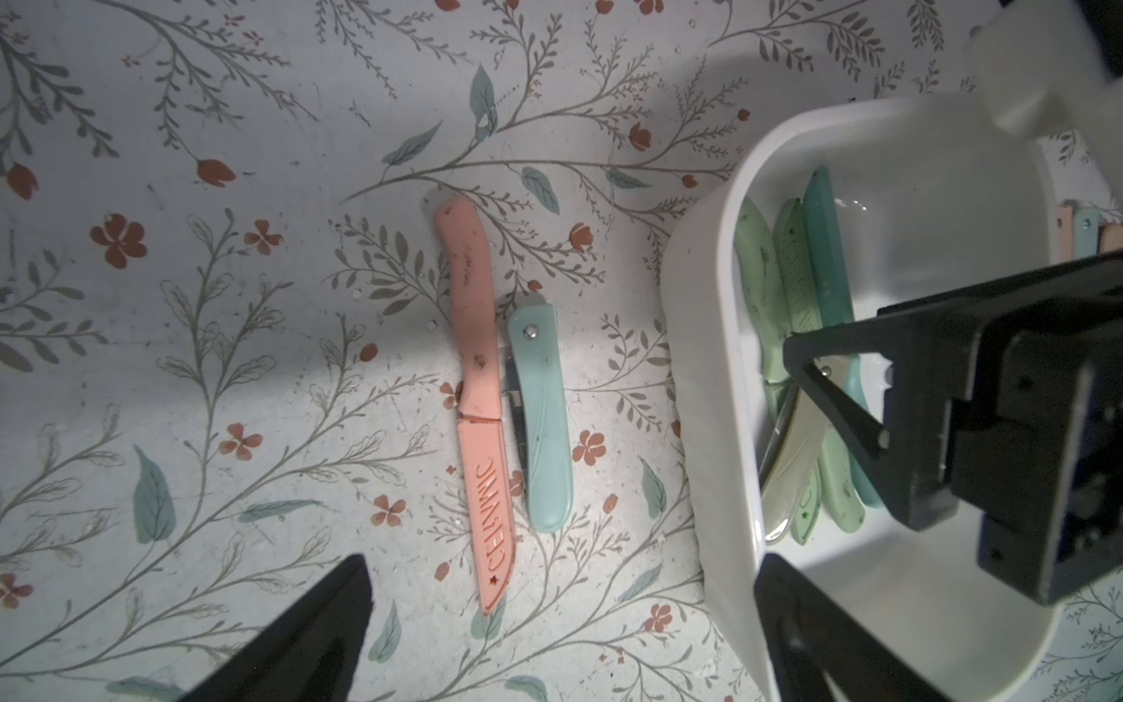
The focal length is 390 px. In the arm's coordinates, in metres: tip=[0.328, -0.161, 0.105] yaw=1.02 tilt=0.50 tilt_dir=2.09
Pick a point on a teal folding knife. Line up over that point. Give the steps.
Teal folding knife: at (541, 425)
Going straight down, the gripper lands at: (513, 463)
Gap right in the picture ≈ 0.012 m
Gap up in the picture ≈ 0.017 m
Picture right, in the arm's axes = (cos(yaw), sin(yaw)) = (cos(1.02), sin(1.02)) = (0.523, 0.852)
Picture up, in the arm's axes = (-sin(yaw), cos(yaw)) = (-0.852, 0.523)
Move = gap right × picture right + gap up × picture up = 0.012 × (0.523, 0.852) + 0.017 × (-0.852, 0.523) = (-0.008, 0.019) m
Target = tip + move = (0.328, -0.161) + (-0.008, 0.019) = (0.320, -0.142) m
Length of the move = √((-0.008)² + 0.019²) = 0.021 m
Lined up to begin with (within 0.02 m)? 0.021 ≥ 0.02, so no
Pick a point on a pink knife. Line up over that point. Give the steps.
Pink knife: at (478, 395)
Going straight down, the gripper lands at: (513, 463)
Gap right in the picture ≈ -0.015 m
Gap up in the picture ≈ 0.030 m
Picture right, in the arm's axes = (cos(yaw), sin(yaw)) = (cos(1.02), sin(1.02)) = (0.523, 0.852)
Picture up, in the arm's axes = (-sin(yaw), cos(yaw)) = (-0.852, 0.523)
Move = gap right × picture right + gap up × picture up = -0.015 × (0.523, 0.852) + 0.030 × (-0.852, 0.523) = (-0.033, 0.003) m
Target = tip + move = (0.328, -0.161) + (-0.033, 0.003) = (0.295, -0.158) m
Length of the move = √((-0.033)² + 0.003²) = 0.033 m
Lined up to begin with (within 0.02 m)? 0.033 ≥ 0.02, so no
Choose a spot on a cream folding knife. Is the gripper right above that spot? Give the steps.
Cream folding knife: at (797, 450)
Going straight down, the gripper lands at: (513, 463)
Gap right in the picture ≈ 0.148 m
Gap up in the picture ≈ -0.003 m
Picture right, in the arm's axes = (cos(yaw), sin(yaw)) = (cos(1.02), sin(1.02)) = (0.523, 0.852)
Picture up, in the arm's axes = (-sin(yaw), cos(yaw)) = (-0.852, 0.523)
Move = gap right × picture right + gap up × picture up = 0.148 × (0.523, 0.852) + (-0.003) × (-0.852, 0.523) = (0.080, 0.125) m
Target = tip + move = (0.328, -0.161) + (0.080, 0.125) = (0.408, -0.036) m
Length of the move = √(0.080² + 0.125²) = 0.148 m
Lined up (within 0.02 m)? 0.148 ≥ 0.02, so no
